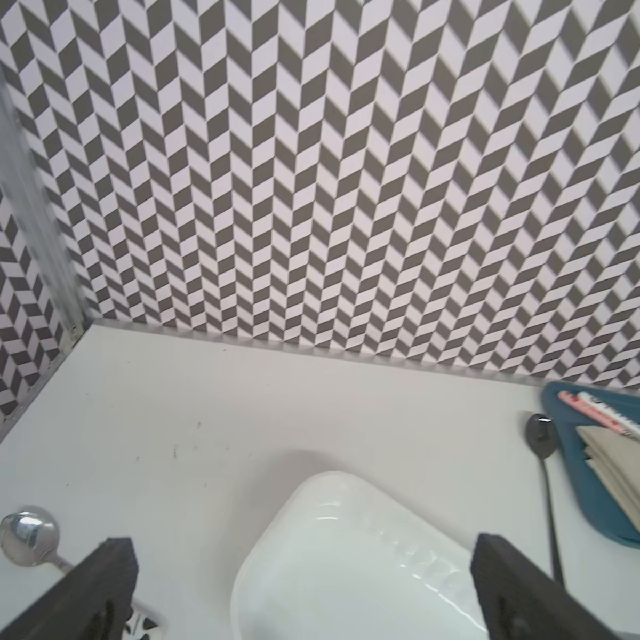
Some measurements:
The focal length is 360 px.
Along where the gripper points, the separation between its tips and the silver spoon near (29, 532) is 16.0 centimeters.
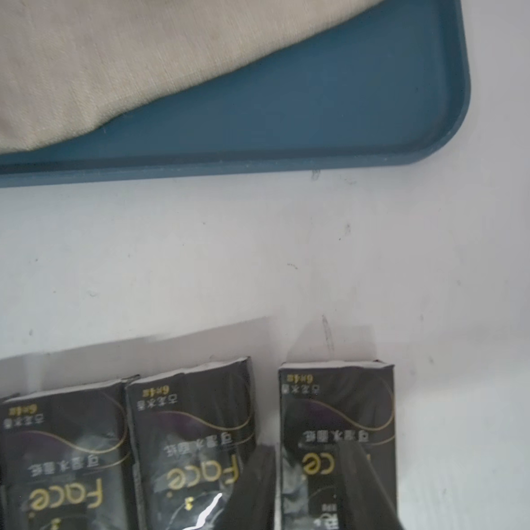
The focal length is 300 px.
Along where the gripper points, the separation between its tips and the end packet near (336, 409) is 2.3 centimeters.
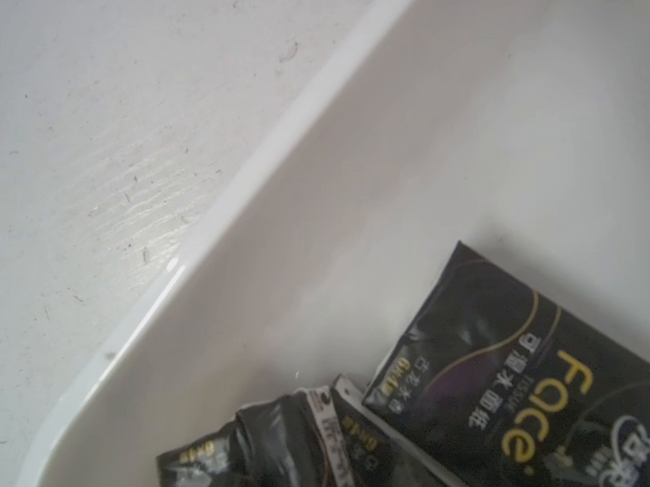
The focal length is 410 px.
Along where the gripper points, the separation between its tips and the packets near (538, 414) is 1.3 centimeters.
